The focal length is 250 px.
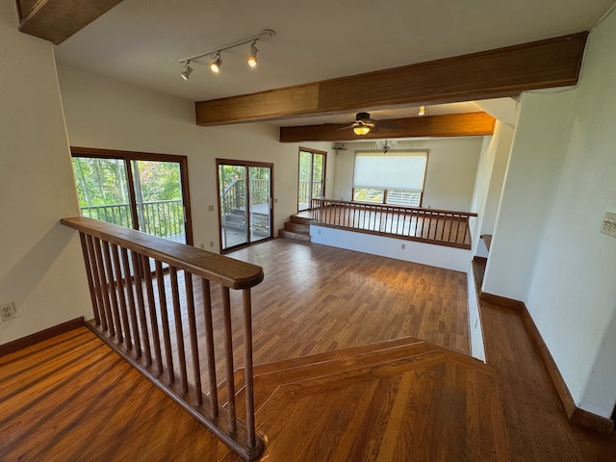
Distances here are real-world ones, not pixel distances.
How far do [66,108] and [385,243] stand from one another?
558 cm

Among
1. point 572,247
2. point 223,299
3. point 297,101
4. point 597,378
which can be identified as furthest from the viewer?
point 297,101

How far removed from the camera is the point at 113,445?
3.64ft

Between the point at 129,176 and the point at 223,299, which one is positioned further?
the point at 129,176

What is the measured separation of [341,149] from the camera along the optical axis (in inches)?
362

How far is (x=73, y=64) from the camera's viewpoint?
275 centimetres

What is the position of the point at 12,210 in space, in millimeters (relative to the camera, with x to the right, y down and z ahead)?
(-1833, -129, 1526)

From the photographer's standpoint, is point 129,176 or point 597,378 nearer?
point 597,378

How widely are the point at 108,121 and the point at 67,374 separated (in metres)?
3.12

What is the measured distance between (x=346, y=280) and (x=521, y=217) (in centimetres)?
262

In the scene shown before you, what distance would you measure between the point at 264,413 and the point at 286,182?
19.7 feet

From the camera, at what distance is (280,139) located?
20.8 ft

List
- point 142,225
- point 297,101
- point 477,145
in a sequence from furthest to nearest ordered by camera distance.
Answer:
1. point 477,145
2. point 142,225
3. point 297,101

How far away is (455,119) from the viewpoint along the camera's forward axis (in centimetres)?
446

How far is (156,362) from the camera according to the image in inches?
57.3

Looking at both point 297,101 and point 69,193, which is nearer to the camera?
point 69,193

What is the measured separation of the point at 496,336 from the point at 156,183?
4.72m

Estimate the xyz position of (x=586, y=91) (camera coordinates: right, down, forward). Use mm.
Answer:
(1976, -986, 1741)

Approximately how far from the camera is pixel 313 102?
3.00 metres

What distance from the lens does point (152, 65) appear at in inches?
106

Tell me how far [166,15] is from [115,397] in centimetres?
250

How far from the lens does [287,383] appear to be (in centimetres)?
151

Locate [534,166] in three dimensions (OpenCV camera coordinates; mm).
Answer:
(1968, -564, 2133)
